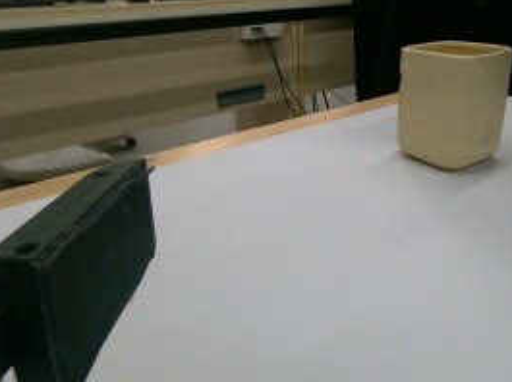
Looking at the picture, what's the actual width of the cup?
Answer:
Roughly 0.098 m.
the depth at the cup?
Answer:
Roughly 0.367 m.
